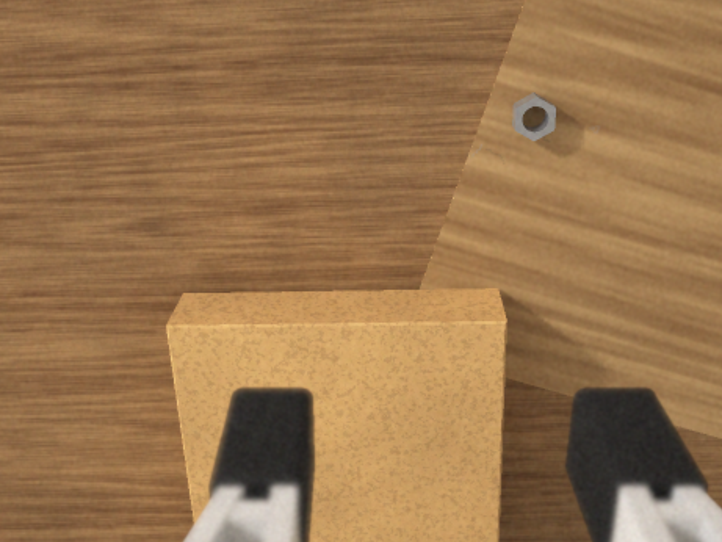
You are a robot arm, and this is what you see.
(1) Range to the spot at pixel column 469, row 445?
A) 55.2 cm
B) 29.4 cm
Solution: B)
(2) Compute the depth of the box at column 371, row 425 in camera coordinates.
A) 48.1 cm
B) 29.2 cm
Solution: B)
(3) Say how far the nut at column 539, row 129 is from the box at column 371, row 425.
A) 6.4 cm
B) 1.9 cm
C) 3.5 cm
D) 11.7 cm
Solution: D)
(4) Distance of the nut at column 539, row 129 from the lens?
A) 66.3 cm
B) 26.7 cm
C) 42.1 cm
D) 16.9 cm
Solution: B)
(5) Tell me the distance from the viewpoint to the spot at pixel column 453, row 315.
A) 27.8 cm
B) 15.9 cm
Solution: A)
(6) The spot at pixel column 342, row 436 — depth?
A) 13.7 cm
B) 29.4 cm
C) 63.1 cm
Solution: B)
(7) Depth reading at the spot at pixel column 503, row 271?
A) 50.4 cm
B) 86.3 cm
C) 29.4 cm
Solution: C)
